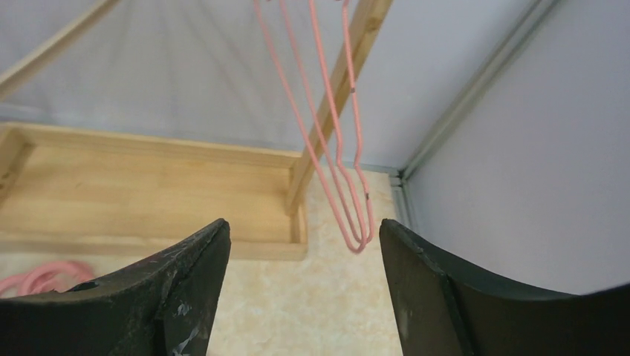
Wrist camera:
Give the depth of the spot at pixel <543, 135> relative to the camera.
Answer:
48.7 cm
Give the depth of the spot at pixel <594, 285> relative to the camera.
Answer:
39.7 cm
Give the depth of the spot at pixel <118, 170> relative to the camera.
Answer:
64.5 cm
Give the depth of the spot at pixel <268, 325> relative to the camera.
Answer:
55.6 cm
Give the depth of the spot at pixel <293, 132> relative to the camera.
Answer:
76.2 cm
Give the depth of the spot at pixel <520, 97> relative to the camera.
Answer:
53.4 cm
